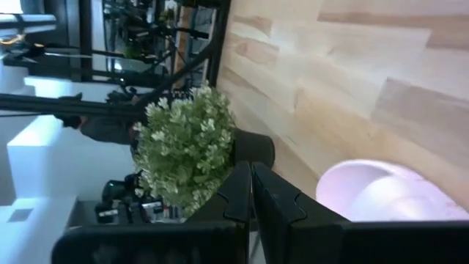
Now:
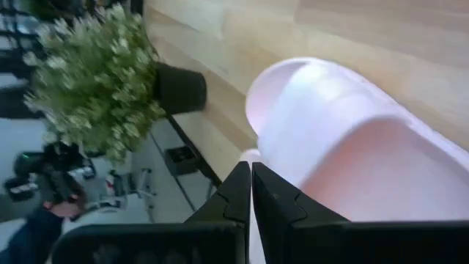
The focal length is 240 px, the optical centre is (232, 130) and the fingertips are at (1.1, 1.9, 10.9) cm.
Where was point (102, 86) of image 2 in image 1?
[189, 156]
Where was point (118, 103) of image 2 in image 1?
[200, 170]
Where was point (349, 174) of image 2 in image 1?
out of view
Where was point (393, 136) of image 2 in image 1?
out of view
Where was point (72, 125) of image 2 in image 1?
[162, 186]
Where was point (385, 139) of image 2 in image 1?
out of view
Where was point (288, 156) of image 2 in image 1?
out of view
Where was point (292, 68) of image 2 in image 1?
[371, 171]
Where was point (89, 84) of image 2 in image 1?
[178, 153]
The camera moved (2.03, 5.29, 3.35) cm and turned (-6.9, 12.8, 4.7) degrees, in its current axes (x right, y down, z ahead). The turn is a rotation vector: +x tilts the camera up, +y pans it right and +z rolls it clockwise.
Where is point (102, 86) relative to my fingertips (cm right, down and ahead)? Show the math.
Same point in image 1: (189, 156)
Lens distortion: small
Corrected for the turn = (189, 156) rotated by (6.9, -12.8, -4.7) degrees = (132, 134)
Parallax in y = 134 - 86 = 48 px
Pixels from centre = 134 - 130 = 4 px
Depth = (focal length * move down - pixels from centre * move ahead) / parallax = (240 * 5.29 - 4 * 3.35) / 48 = (1269.6 - 13.4) / 48 = 1256.2 / 48 = 26.2 cm
Right of the camera ≈ -14.4 cm
Down from the camera ≈ -4.9 cm
From the fingertips = (right, down, depth) - fingertips = (-14.4, -4.9, 26.2) - (1.1, 1.9, 10.9) = (-15.5, -6.8, 15.3) cm
Is that point where the fingertips would close? no
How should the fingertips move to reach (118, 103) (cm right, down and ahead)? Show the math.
Same point in image 1: (200, 170)
Lens distortion: small
Corrected for the turn = (200, 170) rotated by (6.9, -12.8, -4.7) degrees = (146, 147)
Parallax in y = 147 - 103 = 44 px
Pixels from centre = 147 - 130 = 17 px
Depth = (focal length * move down - pixels from centre * move ahead) / parallax = (240 * 5.29 - 17 * 3.35) / 44 = (1269.6 - 56.95) / 44 = 1212.65 / 44 = 27.6 cm
Right of the camera ≈ -13.2 cm
Down from the camera ≈ -3.2 cm
From the fingertips = (right, down, depth) - fingertips = (-13.2, -3.2, 27.6) - (1.1, 1.9, 10.9) = (-14.3, -5.1, 16.7) cm
Is that point where the fingertips would close? no
